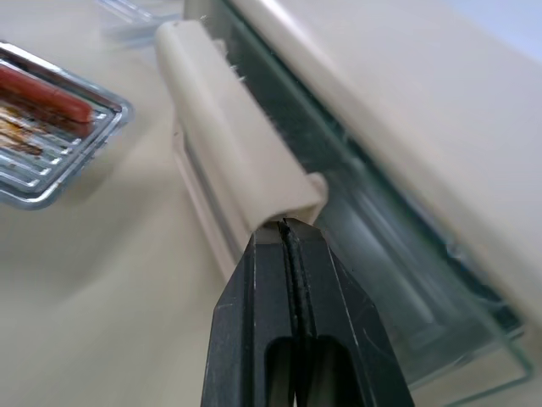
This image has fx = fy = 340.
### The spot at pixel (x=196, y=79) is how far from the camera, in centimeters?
roughly 13.3 cm

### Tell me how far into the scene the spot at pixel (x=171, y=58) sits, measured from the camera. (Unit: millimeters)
roughly 144 mm

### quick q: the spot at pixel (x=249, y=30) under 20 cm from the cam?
yes

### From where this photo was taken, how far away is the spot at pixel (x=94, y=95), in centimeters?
roughly 28.1 cm

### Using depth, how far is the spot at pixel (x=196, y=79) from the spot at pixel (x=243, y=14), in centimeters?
roughly 4.6 cm

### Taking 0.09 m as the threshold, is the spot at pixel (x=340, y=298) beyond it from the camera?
no

